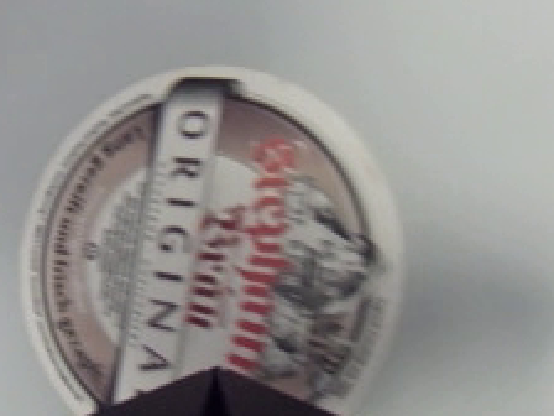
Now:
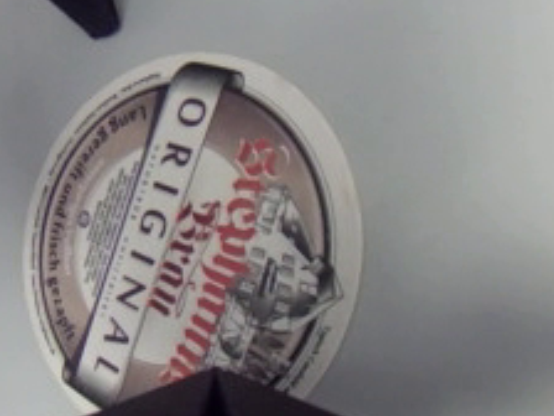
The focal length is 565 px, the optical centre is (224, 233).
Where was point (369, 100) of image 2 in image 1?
[396, 108]
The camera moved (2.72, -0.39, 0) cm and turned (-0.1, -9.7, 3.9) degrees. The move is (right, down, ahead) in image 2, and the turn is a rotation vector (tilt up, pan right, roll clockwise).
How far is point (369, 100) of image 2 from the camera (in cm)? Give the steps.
Match in image 1: (396, 108)
Lens distortion: too large to triangulate
Depth by eye ≈ 11.7 cm
